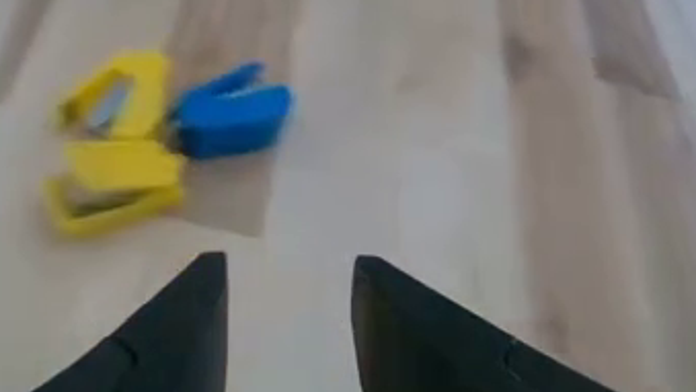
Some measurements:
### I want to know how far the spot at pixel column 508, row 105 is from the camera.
Roughly 27.6 cm.

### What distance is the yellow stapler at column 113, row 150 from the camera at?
Approximately 18.5 cm.

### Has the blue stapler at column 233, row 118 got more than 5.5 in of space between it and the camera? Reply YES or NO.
YES.

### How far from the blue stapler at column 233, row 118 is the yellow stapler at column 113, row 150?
Around 3.9 cm.

